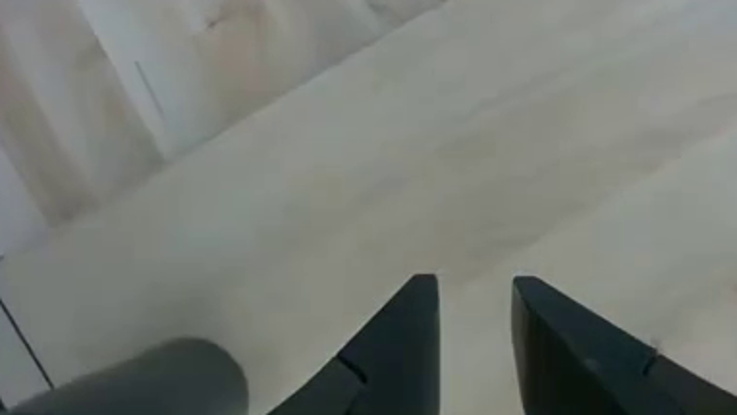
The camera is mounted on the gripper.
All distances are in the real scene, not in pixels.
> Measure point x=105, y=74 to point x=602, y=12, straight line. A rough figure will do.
270 mm
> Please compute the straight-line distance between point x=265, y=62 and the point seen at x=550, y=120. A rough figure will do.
161 mm
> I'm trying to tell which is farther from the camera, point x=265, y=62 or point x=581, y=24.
point x=265, y=62
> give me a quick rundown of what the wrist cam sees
Two dark gripper fingers come up from the bottom edge over a pale, wood-look surface. A dark grey rounded object pokes in at the lower left, and lighter plank-like boards show in the upper left. The middle of the surface looks clear.
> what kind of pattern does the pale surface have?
It has soft, wood-like grain with faint darker streaks running diagonally.
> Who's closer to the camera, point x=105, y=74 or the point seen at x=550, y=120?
the point seen at x=550, y=120
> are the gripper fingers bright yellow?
no, they're dark grey or black
